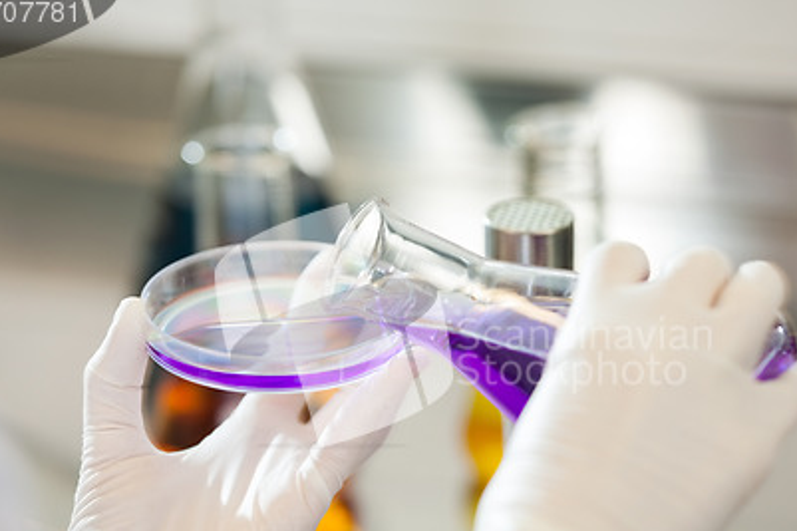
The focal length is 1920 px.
If you measured from the camera, would the glass petri dish or the white latex glove located at (638, 430) be closer? the white latex glove
How long do you think the glass petri dish is? 3.7 inches
how wide would u say the metal cylinder is 1.3 inches
Depth of the metal cylinder from the viewer? 27.3 inches
